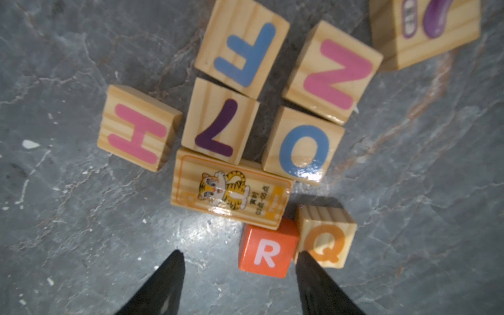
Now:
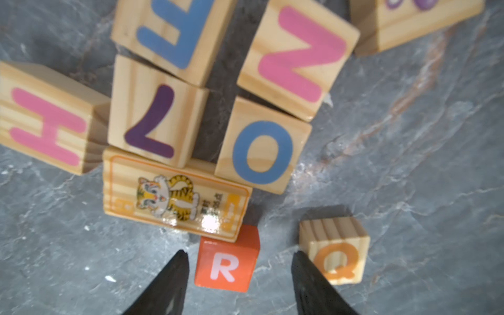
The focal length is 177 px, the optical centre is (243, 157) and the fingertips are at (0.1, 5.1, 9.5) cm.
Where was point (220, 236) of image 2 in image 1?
[264, 223]
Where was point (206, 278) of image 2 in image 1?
[250, 264]
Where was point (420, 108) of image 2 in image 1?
[433, 112]
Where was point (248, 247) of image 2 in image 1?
[288, 234]
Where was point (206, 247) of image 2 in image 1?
[252, 234]
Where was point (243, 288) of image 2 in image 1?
[282, 274]
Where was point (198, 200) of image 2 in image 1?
[249, 192]
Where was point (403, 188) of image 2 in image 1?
[422, 183]
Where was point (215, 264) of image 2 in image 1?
[259, 249]
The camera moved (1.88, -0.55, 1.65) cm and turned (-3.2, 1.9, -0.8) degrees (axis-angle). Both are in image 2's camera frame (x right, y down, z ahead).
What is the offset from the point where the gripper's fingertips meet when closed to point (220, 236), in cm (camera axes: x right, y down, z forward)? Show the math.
In image 1: (264, 223)
Lens distortion: small
With the camera's turn undone = (264, 223) rotated by (3.2, -1.9, 0.8) degrees = (257, 212)
Disparity in x = 257 - 220 = 37 px
Pixels from centre = 257 - 243 = 14 px
Depth = (focal length × move right - pixels from centre × move ahead) / disparity = (177 × 1.88 - 14 × 1.65) / 37 = (332.76 - 23.1) / 37 = 309.66 / 37 = 8.4 cm
Right of the camera ≈ -1.1 cm
Down from the camera ≈ 3.5 cm
Offset = (right, down, depth) - fingertips = (-1.1, 3.5, 8.4) - (0.1, 5.1, 9.5) = (-1.2, -1.6, -1.1) cm
Between the fingers? no
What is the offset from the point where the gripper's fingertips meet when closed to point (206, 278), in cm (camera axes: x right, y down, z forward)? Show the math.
In image 1: (250, 264)
Lens distortion: small
With the camera's turn undone = (250, 264) rotated by (3.2, -1.9, 0.8) degrees = (243, 251)
Disparity in x = 243 - 206 = 37 px
Pixels from centre = 243 - 243 = 0 px
Depth = (focal length × move right - pixels from centre × move ahead) / disparity = (177 × 1.88 - 0 × 1.65) / 37 = (332.76 - 0) / 37 = 332.76 / 37 = 9.0 cm
Right of the camera ≈ -1.8 cm
Down from the camera ≈ 5.8 cm
Offset = (right, down, depth) - fingertips = (-1.8, 5.8, 9.0) - (0.1, 5.1, 9.5) = (-1.9, 0.7, -0.5) cm
Between the fingers? yes
